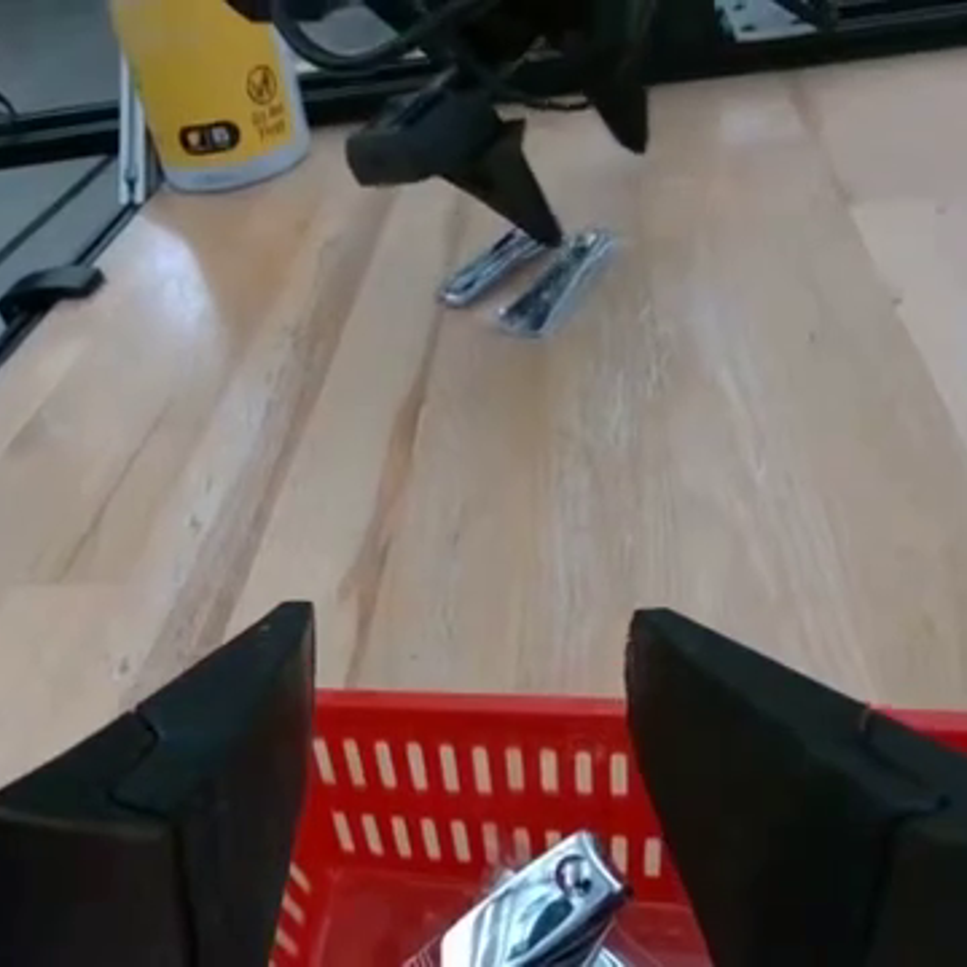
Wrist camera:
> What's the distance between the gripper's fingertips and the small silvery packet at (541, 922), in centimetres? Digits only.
8.8
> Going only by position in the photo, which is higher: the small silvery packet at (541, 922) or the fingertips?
the fingertips
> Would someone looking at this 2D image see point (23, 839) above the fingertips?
no
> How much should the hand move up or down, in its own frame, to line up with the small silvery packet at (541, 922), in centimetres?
8.1 down
